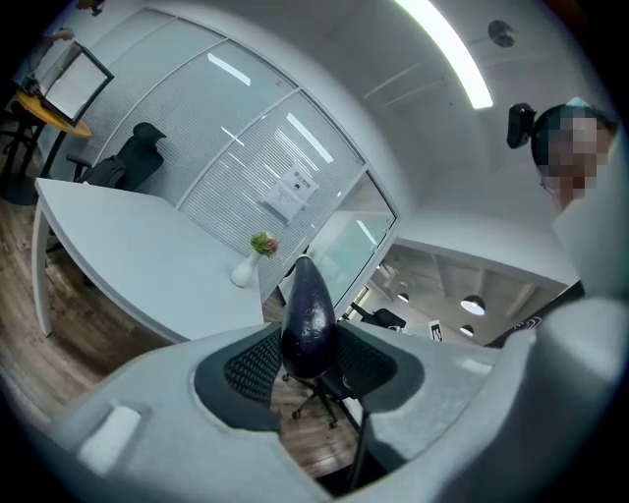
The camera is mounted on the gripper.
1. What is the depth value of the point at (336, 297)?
Approximately 196 cm
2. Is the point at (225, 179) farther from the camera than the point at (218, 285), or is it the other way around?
The point at (225, 179)
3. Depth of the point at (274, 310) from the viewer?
Approximately 244 cm
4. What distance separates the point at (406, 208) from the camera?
Approximately 209 cm
